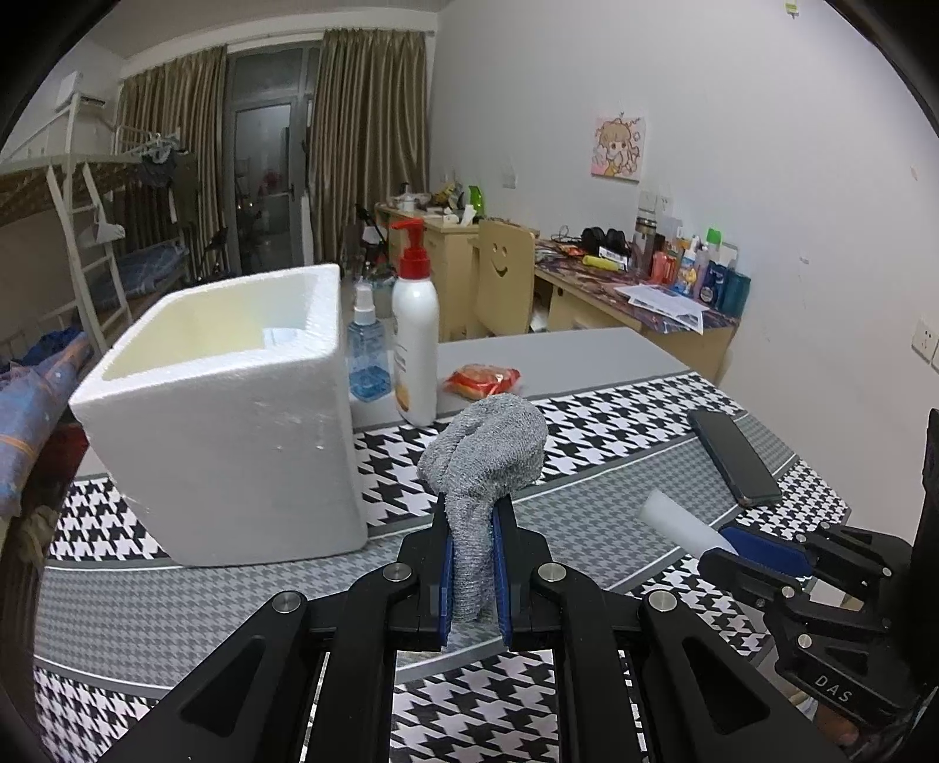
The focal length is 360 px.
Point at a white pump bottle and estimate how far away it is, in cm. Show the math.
Pixel: (415, 341)
Opposite edges: (395, 322), (438, 322)
Size in pixels = 438 - 395 = 43 px
True size: about 3.9 cm
Distance from the camera = focal length * true size / size in pixels = 360 * 3.9 / 43 = 32.7 cm
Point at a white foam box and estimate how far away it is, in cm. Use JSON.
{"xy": [235, 411], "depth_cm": 14.7}
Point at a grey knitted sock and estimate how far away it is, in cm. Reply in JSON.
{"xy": [487, 452], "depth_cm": 11.0}
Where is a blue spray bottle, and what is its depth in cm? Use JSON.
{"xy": [367, 353], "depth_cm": 37.1}
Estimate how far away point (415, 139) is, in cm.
286.3
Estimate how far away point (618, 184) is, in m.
1.259
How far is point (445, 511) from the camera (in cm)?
10.6
